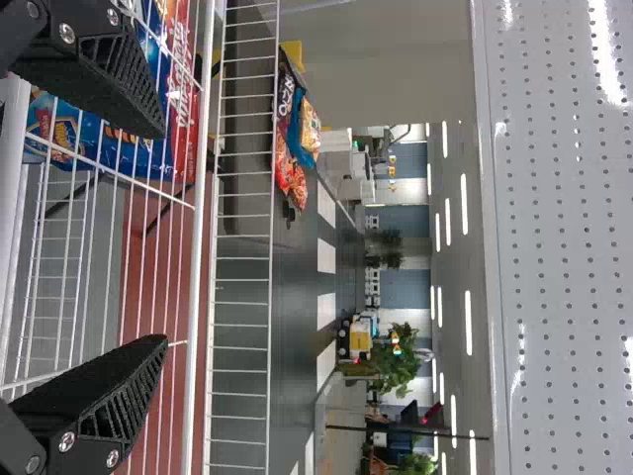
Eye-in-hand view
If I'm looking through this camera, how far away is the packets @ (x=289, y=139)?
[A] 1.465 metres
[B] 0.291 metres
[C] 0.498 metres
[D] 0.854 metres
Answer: [A]
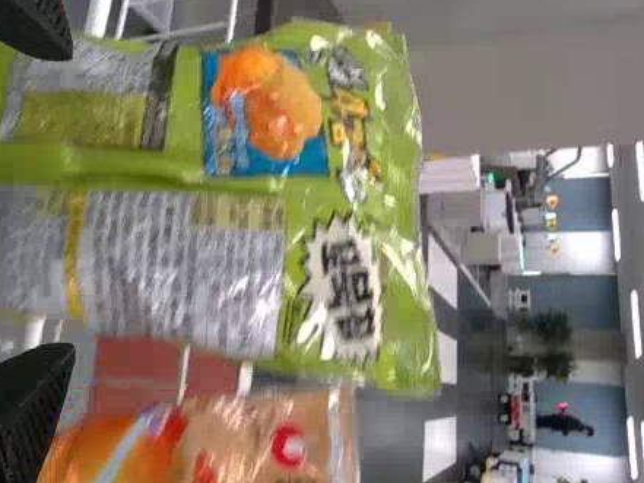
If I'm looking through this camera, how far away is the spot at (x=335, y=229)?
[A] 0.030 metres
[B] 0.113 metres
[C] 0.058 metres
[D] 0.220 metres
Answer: [D]
